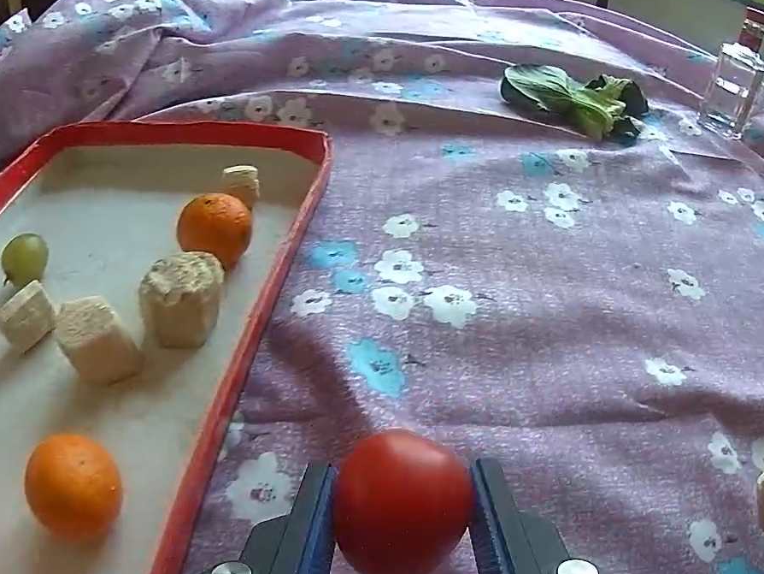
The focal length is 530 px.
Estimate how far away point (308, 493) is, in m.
0.11
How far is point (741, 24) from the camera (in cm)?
121.3
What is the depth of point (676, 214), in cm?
31.5
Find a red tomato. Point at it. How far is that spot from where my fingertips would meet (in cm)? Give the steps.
Where the fingertips would meet: pixel (402, 479), depth ≈ 13.1 cm
Red tomato: pixel (402, 494), depth ≈ 10.6 cm
Forward = object depth − fingertip depth = 10.6 − 13.1 = -2.5 cm
Right of the fingertips ≈ 0.0 cm
Down from the fingertips ≈ -0.3 cm
Total distance = √(forward² + right² + down²) = √((-2.5)² + 0.0² + (-0.3)²) = 2.5 cm
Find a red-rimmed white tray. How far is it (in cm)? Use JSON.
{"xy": [102, 189], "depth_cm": 27.9}
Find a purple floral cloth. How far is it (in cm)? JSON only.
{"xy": [615, 321], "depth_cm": 23.9}
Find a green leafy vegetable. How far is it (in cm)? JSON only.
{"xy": [601, 109], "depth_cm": 36.8}
